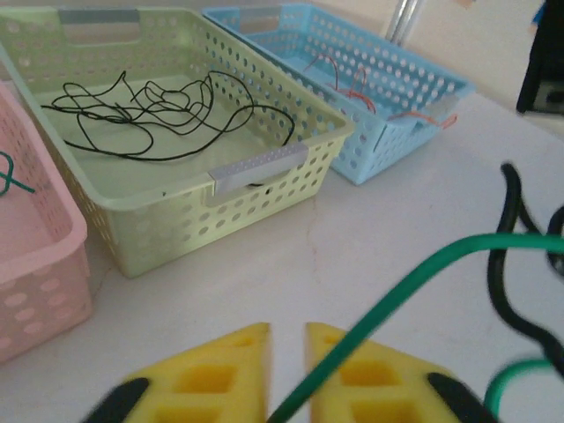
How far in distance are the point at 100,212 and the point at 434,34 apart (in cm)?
76.7

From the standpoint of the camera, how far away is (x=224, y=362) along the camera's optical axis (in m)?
0.072

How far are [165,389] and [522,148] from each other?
0.605m

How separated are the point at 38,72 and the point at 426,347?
0.435m

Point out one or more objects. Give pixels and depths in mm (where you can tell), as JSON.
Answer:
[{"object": "looping black cable", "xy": [497, 282]}, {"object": "green basket", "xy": [264, 163], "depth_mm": 226}, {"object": "green cable", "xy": [414, 282]}]

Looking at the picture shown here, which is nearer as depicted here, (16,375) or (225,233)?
(16,375)

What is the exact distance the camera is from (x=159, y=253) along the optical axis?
236 millimetres

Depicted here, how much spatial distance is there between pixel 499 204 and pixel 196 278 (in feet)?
1.145

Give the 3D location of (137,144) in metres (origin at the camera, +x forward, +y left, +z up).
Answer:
(0.340, 0.142, 0.065)

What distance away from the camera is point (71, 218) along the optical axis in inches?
6.55

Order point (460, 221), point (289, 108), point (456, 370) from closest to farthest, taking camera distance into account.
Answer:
point (456, 370)
point (289, 108)
point (460, 221)

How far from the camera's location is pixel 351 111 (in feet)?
1.058

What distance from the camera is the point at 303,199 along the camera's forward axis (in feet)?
1.075

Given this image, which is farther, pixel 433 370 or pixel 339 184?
pixel 339 184

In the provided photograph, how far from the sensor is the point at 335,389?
61mm

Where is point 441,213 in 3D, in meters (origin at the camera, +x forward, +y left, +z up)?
(0.364, -0.168, -0.003)

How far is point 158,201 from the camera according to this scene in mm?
186

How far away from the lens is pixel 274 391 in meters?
0.207
